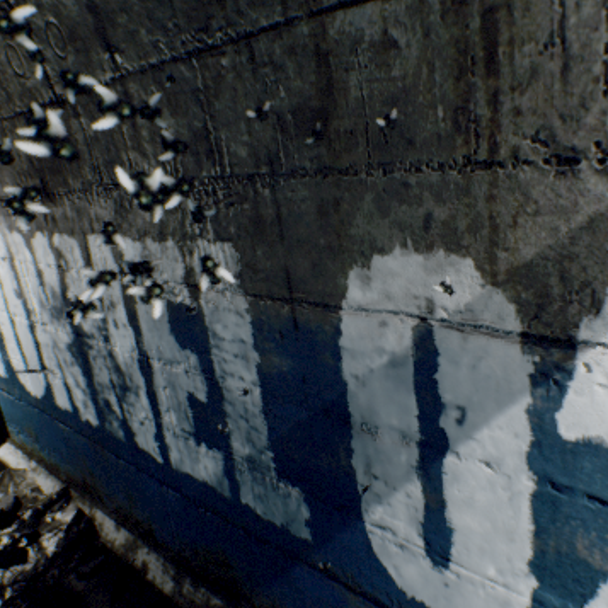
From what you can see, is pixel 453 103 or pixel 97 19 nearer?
pixel 453 103

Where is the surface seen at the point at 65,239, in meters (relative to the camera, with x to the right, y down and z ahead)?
(-1.03, -0.28, 2.57)

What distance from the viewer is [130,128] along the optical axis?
1.90 m

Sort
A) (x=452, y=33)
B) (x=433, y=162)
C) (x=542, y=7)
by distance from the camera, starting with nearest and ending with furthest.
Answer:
1. (x=542, y=7)
2. (x=452, y=33)
3. (x=433, y=162)

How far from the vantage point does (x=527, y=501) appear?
1148 mm

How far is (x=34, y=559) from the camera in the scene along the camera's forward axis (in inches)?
120

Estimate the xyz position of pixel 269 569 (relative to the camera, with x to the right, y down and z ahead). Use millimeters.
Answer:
(-122, 1024, 2087)

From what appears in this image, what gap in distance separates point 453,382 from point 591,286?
1.29 ft

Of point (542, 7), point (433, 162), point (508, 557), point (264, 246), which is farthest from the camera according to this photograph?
point (264, 246)

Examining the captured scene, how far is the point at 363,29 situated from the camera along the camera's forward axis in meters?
1.13

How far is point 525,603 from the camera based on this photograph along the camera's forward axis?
123 centimetres

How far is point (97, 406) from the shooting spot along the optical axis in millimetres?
2887

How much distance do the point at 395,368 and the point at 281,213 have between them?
20.3 inches

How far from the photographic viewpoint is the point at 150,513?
2803 millimetres

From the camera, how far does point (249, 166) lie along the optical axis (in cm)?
153

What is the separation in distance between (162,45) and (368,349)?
40.7 inches

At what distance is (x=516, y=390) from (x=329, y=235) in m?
0.59

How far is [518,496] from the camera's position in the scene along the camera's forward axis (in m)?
1.16

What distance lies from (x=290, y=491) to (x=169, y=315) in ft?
2.55

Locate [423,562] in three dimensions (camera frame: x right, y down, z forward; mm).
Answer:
(333, 717, 1449)

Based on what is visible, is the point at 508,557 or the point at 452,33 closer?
the point at 452,33

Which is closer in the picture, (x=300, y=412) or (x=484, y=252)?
(x=484, y=252)

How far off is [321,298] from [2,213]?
2283 mm
